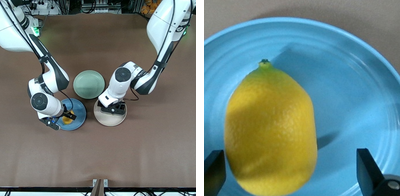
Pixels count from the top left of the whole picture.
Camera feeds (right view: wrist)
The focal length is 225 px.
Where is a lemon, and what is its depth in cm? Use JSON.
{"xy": [270, 131], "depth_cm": 12.3}
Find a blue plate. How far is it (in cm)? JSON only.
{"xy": [363, 93], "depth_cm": 17.2}
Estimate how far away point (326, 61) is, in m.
0.17
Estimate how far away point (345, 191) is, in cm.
19.5
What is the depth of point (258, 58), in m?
0.17
